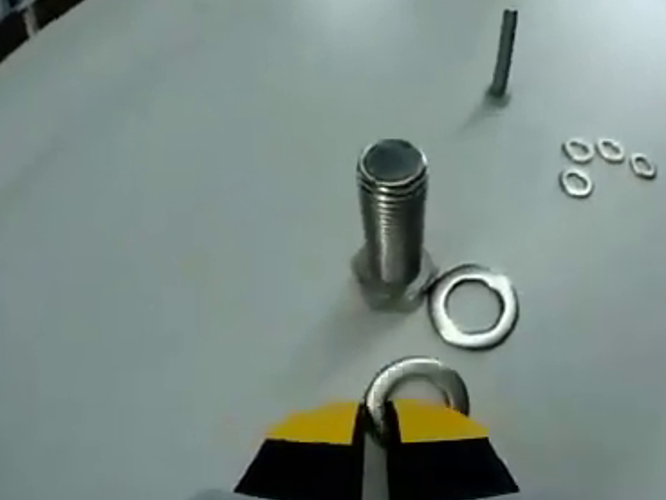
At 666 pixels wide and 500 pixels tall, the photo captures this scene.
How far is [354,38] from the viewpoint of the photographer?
257 millimetres

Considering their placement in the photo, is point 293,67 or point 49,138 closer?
point 293,67

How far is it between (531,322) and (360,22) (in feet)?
0.861

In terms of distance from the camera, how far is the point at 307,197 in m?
0.181

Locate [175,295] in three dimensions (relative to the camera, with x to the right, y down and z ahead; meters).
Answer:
(-0.072, 0.021, 0.165)

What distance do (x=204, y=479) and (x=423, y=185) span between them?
5.13 inches

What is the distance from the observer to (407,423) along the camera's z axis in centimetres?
9.1

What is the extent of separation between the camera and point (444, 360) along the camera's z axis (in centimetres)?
13.3

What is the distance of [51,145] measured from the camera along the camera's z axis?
0.851 ft

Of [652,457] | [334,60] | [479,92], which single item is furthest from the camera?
[334,60]

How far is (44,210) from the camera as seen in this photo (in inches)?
8.48

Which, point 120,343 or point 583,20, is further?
point 583,20

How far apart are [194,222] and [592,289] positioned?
0.190 metres

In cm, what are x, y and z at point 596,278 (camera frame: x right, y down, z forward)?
(11.3, 1.4, 13.6)

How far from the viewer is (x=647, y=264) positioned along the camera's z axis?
133mm

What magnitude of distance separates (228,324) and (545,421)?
0.130 meters

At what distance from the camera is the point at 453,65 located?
0.224 meters

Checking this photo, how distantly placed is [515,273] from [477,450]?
0.294 feet

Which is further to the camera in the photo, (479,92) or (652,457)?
(479,92)

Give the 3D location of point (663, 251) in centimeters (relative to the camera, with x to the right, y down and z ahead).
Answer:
(16.0, 0.3, 13.4)

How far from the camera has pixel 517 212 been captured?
0.160 meters

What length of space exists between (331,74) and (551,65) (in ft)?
0.518

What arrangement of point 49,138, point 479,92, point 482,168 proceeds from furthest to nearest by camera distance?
1. point 49,138
2. point 479,92
3. point 482,168
